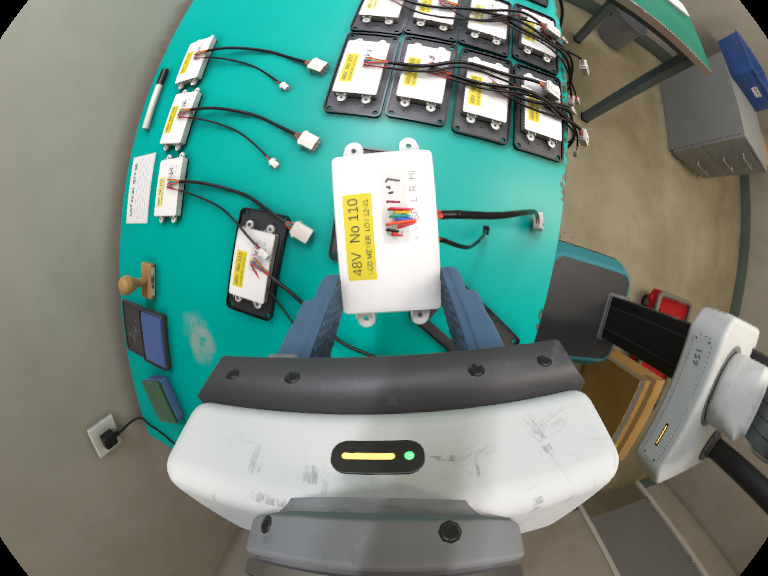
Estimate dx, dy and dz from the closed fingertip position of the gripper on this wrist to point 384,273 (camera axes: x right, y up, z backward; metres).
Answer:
(-0.004, 0.007, 0.008)

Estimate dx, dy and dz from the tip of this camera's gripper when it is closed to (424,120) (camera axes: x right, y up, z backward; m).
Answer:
(0.047, 0.209, -0.137)

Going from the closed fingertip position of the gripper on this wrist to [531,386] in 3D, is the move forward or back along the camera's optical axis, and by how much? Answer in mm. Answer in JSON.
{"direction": "back", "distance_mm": 104}

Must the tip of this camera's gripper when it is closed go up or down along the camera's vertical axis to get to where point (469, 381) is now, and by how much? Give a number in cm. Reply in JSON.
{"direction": "down", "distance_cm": 2.5}

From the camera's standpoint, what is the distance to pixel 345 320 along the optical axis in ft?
1.167

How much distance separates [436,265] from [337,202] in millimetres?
67

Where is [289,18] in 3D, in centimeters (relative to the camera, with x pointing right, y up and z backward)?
(-15.4, 43.8, -27.6)

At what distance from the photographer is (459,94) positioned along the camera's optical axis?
289 mm

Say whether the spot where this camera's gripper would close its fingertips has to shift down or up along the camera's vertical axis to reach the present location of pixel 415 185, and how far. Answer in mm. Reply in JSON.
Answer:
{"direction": "up", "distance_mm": 56}

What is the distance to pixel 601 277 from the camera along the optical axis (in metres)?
0.779

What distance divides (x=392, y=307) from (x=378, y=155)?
88 millimetres

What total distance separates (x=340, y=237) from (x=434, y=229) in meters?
0.053

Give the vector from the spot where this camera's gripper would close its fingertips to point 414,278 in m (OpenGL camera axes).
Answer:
(0.013, 0.004, 0.008)

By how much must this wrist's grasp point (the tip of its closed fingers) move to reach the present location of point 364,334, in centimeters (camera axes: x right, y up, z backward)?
(-3.0, -6.3, -19.4)

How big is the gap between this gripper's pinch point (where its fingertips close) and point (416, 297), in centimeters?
1.7

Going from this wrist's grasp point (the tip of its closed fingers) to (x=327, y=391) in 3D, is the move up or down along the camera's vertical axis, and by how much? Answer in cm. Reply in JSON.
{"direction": "down", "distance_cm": 2.8}

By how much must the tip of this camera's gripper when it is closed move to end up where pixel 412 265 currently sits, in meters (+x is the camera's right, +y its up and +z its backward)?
(0.012, 0.011, 0.009)

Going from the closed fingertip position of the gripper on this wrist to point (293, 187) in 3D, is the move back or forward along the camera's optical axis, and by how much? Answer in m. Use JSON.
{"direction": "forward", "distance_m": 0.165}

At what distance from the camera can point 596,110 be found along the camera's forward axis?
77.7cm

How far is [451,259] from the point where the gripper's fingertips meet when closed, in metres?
0.190
